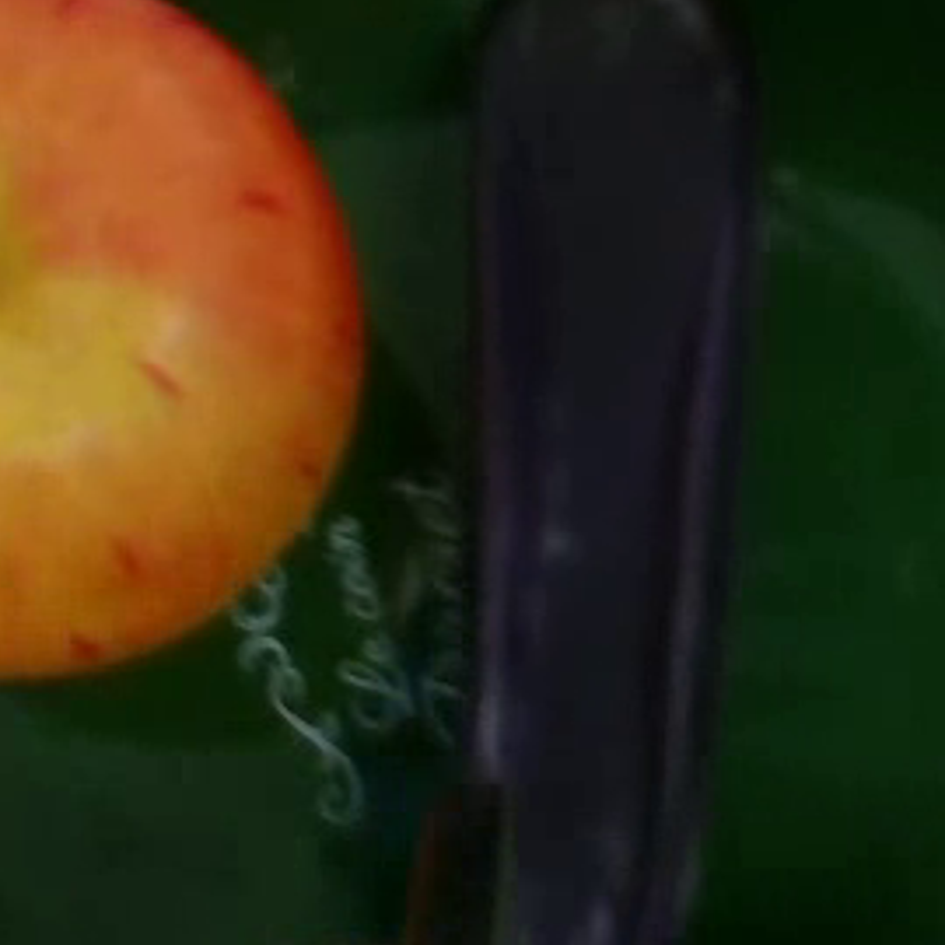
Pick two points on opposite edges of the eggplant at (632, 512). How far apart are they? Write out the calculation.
Actual size: about 3.1 cm
Endpoints: (477, 512), (733, 512)
Apparent size = 733 - 477 = 256 px
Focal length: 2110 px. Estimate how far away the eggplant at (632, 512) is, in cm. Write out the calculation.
Depth = focal length * actual size / apparent size = 2110 * 3.1 / 256 = 25.6 cm
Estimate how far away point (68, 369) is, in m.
0.223
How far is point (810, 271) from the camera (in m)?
0.287
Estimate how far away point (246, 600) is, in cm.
28.4
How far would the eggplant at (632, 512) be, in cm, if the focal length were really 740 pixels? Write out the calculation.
Depth = focal length * actual size / apparent size = 740 * 3.1 / 256 = 9.0 cm
